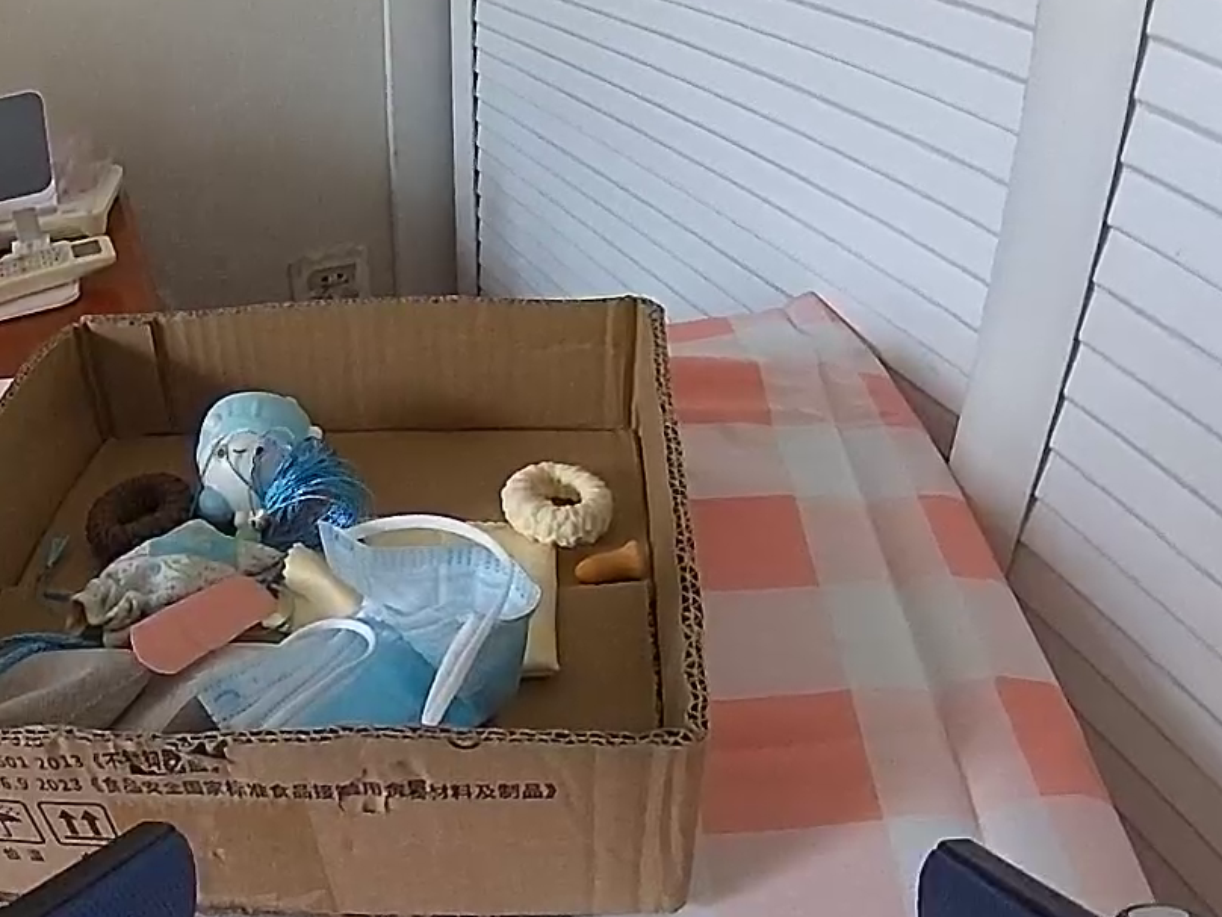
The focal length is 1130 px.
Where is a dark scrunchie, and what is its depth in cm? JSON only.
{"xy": [158, 501], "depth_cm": 42.6}
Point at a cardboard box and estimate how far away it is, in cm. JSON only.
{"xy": [569, 808], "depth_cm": 27.1}
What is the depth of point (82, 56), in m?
0.880
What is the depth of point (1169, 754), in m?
0.407
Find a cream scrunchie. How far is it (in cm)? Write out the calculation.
Pixel: (552, 501)
Edges: (502, 504), (611, 504)
Apparent size = 611 − 502 = 109 px
Real size ≈ 4.0 cm
Distance = focal length × real size / apparent size = 1130 × 4.0 / 109 = 41.5 cm
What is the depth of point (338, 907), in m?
0.300
